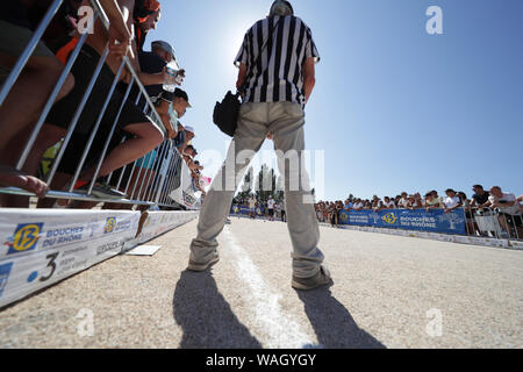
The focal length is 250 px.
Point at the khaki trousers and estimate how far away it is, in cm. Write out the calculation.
Position in the image: (293, 191)
Endpoints: (265, 105), (293, 272)
Span in the image = √((293 − 265)² + (272 − 105)²) = 169 px
Real span ≈ 94.4 cm
Distance from the camera = focal length × real span / span in the image = 250 × 94.4 / 169 = 139.6 cm
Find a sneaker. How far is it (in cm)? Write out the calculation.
Position in the image: (313, 280)
Endpoints: (293, 286), (329, 276)
Span in the image = √((329 − 293)² + (286 − 276)²) = 37 px
Real span ≈ 18.3 cm
Distance from the camera = focal length × real span / span in the image = 250 × 18.3 / 37 = 123.6 cm
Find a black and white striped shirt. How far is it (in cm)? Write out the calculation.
Position in the image: (277, 59)
Endpoints: (266, 101), (288, 15)
Span in the image = √((288 − 266)² + (101 − 15)²) = 89 px
Real span ≈ 52.9 cm
Distance from the camera = focal length × real span / span in the image = 250 × 52.9 / 89 = 148.6 cm
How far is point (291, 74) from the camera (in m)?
1.46
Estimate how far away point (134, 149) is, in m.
1.74
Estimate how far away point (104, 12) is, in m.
1.34
